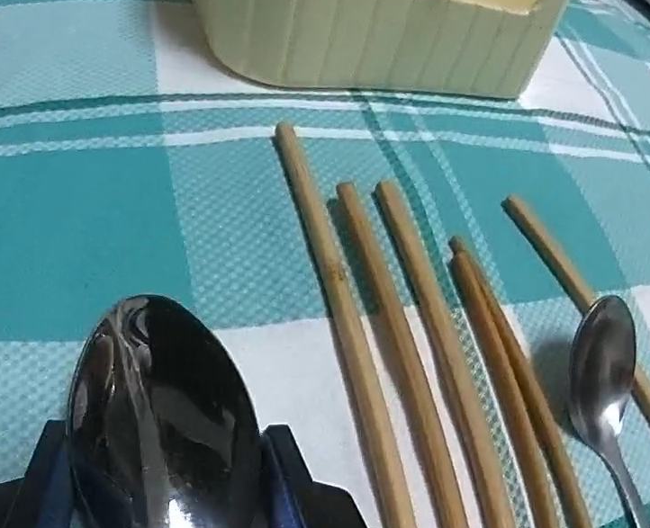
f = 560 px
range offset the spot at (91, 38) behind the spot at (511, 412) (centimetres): 6
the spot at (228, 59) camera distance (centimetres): 20
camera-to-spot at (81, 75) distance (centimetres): 19
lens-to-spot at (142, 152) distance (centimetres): 17
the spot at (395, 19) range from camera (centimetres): 19
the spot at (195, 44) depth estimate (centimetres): 21
